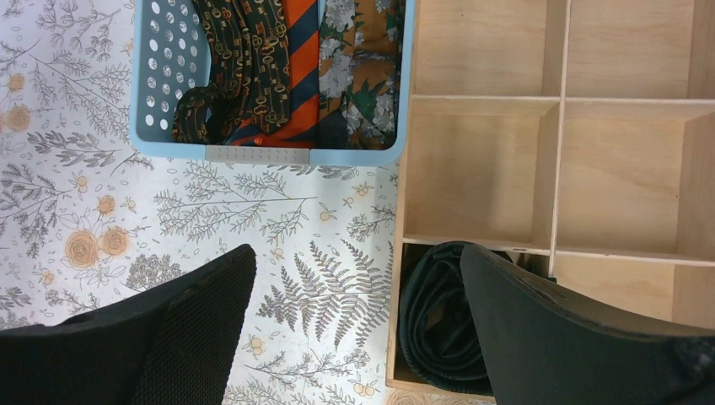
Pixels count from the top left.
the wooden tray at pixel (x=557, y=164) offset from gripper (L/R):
141 millimeters right
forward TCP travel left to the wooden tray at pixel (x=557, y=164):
108 millimeters
